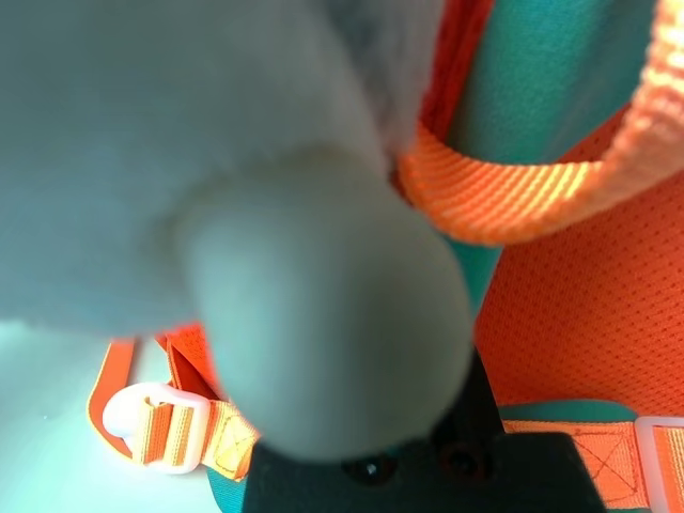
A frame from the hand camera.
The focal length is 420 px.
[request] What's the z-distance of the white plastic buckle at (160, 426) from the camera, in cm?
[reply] 13.3 cm or so.
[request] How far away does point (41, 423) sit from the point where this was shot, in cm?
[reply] Its depth is about 22.5 cm.
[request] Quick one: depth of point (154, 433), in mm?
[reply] Estimated at 132 mm.
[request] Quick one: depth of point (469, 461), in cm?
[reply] Its depth is about 6.4 cm.
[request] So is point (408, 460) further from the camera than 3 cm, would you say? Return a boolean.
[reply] True
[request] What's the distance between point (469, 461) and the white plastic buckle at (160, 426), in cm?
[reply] Roughly 10.6 cm in a straight line.
